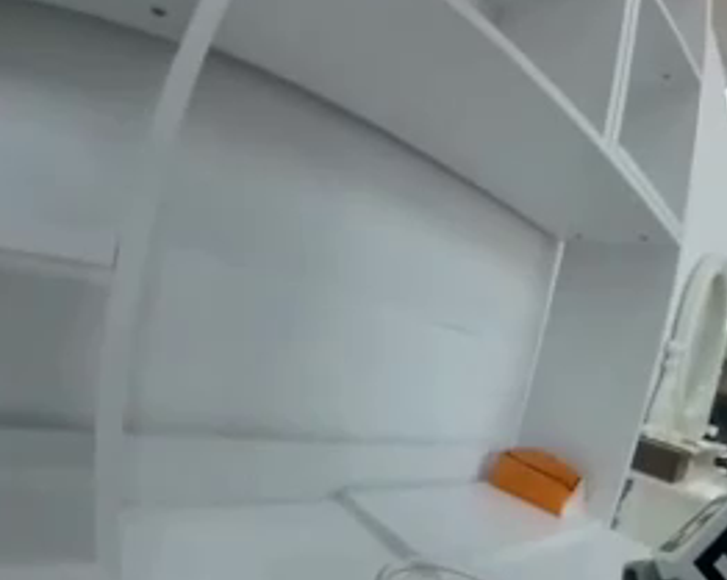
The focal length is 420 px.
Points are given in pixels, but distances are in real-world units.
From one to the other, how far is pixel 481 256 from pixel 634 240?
27.3 cm

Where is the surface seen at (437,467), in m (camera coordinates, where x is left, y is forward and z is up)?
(-0.116, 0.636, -0.289)

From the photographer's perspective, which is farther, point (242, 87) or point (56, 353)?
point (242, 87)

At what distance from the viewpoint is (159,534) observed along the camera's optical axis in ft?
1.196

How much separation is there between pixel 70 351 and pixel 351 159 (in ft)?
1.291

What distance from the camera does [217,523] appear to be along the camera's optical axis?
0.414m

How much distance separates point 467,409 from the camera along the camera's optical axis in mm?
685

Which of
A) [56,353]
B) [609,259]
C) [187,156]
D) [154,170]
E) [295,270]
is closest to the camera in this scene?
[154,170]

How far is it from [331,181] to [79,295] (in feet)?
1.034

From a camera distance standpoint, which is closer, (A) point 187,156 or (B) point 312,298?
(A) point 187,156

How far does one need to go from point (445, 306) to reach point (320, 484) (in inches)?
12.92

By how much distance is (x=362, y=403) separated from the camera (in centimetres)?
58.1

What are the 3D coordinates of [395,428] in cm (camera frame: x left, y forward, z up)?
(-4.5, 61.0, -20.8)

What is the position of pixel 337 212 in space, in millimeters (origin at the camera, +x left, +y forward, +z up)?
(34, 559, 100)

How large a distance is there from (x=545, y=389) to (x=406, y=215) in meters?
0.423

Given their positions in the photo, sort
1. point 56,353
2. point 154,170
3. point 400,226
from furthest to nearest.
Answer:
point 400,226, point 56,353, point 154,170

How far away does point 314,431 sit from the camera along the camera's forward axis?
0.542 metres

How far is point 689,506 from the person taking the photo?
84.4 cm

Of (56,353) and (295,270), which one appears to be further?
(295,270)

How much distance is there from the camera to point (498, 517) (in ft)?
1.717

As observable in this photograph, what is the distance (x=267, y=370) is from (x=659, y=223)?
1.952ft

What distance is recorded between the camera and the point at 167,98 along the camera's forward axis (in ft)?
0.749

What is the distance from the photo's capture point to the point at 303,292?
21.20 inches
